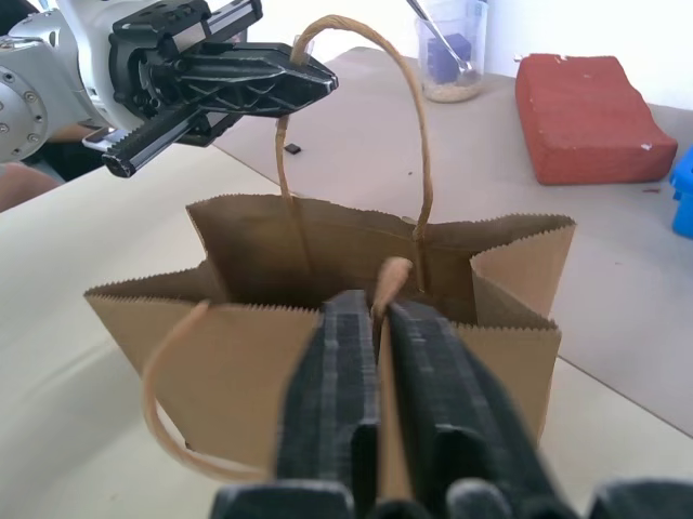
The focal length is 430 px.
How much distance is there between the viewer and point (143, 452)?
0.286 metres

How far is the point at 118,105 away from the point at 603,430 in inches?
12.92

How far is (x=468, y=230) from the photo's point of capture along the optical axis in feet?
0.675

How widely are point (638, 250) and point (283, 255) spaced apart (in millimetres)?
293

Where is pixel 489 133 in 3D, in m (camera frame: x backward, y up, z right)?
(-0.518, 0.154, 0.180)

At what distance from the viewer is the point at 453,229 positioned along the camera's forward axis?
20.8cm

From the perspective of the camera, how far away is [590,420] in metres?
0.257

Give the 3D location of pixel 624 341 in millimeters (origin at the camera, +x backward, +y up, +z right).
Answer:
(-291, -56, 194)

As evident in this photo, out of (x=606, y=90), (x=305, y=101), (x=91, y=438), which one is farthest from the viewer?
(x=606, y=90)

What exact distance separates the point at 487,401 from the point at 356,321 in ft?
0.084

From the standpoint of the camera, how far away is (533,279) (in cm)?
18.5

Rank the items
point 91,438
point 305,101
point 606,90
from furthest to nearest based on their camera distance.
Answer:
point 606,90, point 91,438, point 305,101

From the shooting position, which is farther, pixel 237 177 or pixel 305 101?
pixel 237 177

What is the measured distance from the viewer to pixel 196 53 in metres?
0.202

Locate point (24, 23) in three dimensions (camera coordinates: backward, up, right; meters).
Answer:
(-0.230, 0.129, -0.172)

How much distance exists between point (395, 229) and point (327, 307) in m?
0.139

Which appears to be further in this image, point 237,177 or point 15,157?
point 237,177

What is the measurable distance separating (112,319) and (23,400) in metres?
0.228

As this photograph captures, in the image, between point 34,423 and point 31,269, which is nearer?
point 34,423

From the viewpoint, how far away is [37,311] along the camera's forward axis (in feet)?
1.344

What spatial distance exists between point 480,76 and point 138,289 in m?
0.555

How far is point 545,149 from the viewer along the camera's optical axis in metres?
0.408

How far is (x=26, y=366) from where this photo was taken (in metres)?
0.360
